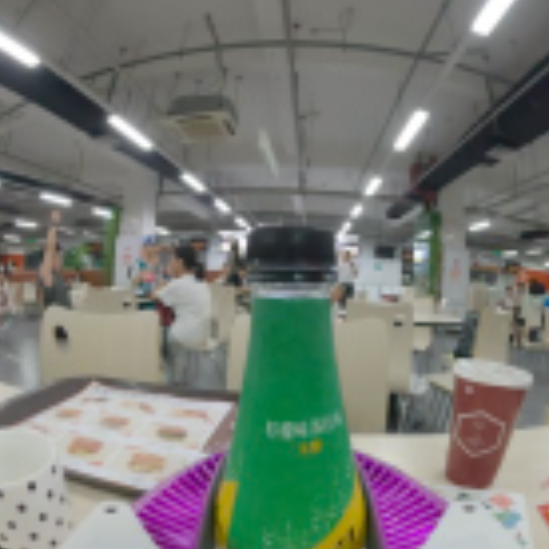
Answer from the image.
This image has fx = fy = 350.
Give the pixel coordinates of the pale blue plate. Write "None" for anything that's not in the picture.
None
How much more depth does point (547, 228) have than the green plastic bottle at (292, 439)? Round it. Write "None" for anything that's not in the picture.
roughly 582 cm
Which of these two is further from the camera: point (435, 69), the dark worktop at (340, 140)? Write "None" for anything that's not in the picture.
None
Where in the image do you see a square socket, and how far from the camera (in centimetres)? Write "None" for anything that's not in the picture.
None
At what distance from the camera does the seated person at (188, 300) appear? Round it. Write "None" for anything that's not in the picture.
roughly 253 cm
